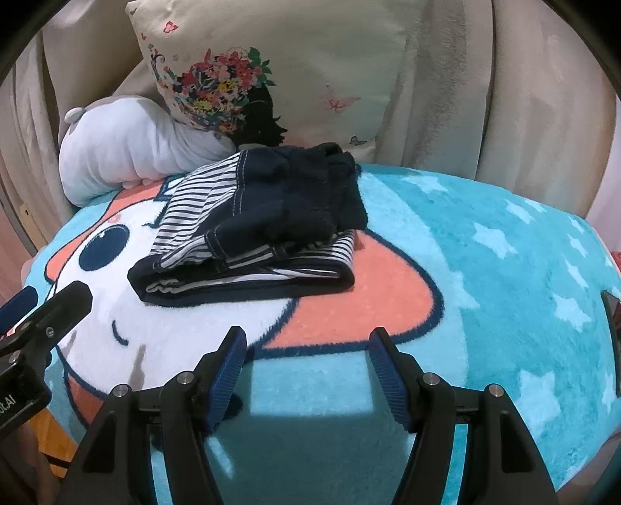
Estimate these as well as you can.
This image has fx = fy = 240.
distance camera the blanket at (504,253)
7 inches

The pants at (263,234) is how far from the camera?
6 inches

Camera distance of pixel (226,338)?
4 inches

how far is pixel (167,432) from the pants at (263,234) in real life
5 inches

